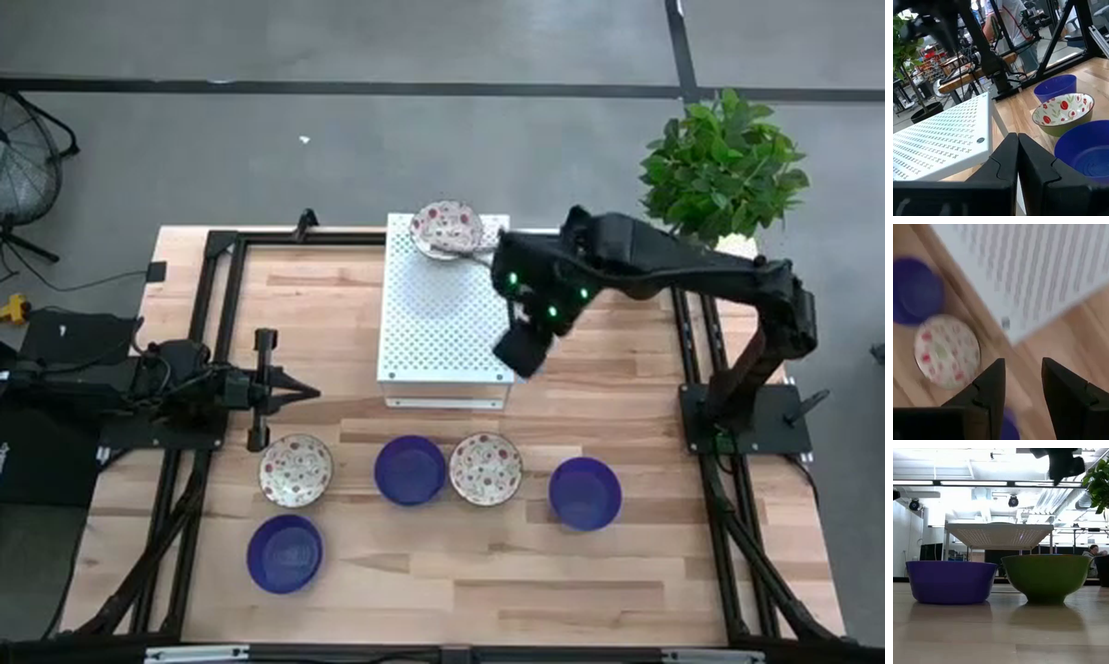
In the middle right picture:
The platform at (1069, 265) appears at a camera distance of 7.7 in.
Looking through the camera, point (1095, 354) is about 12.9 in away.
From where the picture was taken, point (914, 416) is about 1.4 in away.
